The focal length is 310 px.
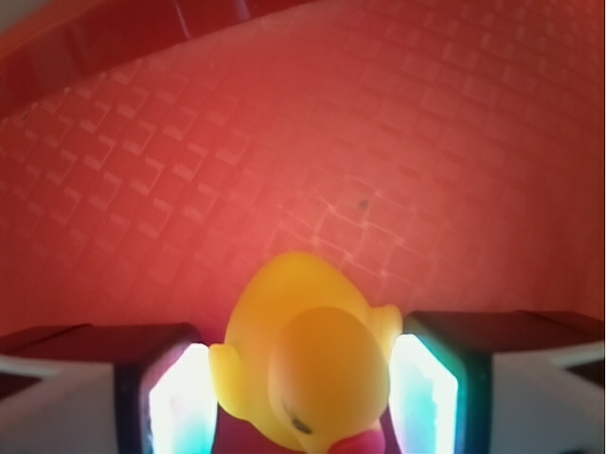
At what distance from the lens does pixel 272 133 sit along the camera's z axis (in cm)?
7.8

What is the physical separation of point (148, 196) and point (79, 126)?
3.2cm

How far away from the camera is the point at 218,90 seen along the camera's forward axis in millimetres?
82

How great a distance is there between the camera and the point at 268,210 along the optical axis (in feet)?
0.24

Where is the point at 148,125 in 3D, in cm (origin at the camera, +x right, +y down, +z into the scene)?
(-3.7, -2.8, 8.1)

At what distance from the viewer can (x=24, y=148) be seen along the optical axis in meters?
0.08

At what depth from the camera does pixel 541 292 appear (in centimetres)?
6.5

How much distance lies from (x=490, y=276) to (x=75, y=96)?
0.389ft

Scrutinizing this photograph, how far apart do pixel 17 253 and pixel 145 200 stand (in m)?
0.04

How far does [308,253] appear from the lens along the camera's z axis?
7.1cm

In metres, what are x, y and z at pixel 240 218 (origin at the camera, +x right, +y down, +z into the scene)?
(-0.011, -0.003, 0.074)

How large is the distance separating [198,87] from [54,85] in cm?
4.4

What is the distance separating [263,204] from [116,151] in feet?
0.14

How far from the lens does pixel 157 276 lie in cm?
7.3

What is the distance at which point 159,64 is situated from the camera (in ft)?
0.28

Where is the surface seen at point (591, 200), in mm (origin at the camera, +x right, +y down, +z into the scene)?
(73, -8, 68)

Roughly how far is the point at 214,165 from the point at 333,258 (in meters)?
0.04

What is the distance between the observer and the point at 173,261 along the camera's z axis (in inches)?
2.89
